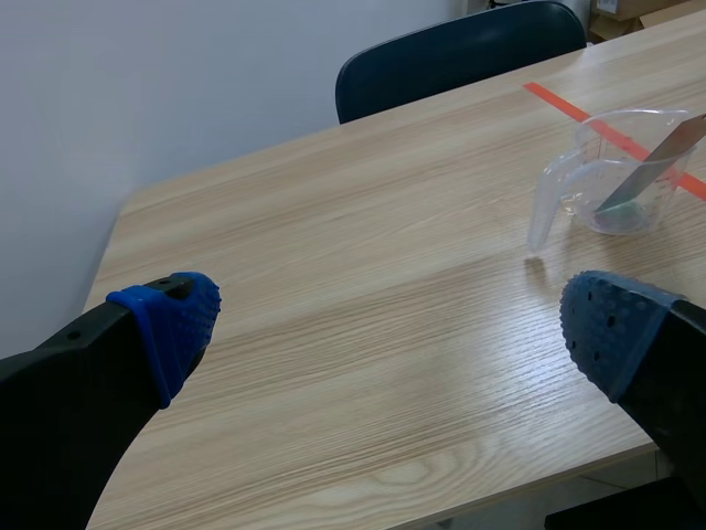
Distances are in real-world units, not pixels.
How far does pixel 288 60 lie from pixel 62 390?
1052mm

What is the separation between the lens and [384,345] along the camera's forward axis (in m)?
0.382

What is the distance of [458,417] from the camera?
320 mm

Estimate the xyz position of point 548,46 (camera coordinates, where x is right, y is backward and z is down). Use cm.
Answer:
(32.6, -72.9, -38.6)

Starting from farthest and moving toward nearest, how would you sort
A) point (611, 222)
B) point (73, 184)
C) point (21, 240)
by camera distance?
1. point (73, 184)
2. point (21, 240)
3. point (611, 222)

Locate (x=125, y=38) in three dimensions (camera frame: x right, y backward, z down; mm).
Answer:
(-354, -655, -361)

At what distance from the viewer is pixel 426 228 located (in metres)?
0.479

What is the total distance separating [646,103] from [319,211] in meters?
0.445

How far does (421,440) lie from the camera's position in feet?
1.034

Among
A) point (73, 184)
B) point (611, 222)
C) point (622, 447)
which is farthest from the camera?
point (73, 184)

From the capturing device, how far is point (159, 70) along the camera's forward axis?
2.338 feet

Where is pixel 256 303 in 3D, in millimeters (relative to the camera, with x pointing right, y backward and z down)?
(-106, -456, 31)

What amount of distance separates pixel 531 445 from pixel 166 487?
10.80 inches

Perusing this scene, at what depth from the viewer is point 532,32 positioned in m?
0.727

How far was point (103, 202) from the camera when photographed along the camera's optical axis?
671 millimetres

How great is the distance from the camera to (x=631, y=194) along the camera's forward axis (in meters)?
0.365

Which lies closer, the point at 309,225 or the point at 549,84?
the point at 309,225

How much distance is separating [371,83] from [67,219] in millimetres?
517

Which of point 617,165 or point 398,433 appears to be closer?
point 398,433

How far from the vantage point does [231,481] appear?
1.064ft

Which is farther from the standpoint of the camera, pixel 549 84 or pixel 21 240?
pixel 549 84

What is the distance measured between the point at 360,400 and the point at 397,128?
1.479 feet

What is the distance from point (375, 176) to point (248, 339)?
279 millimetres
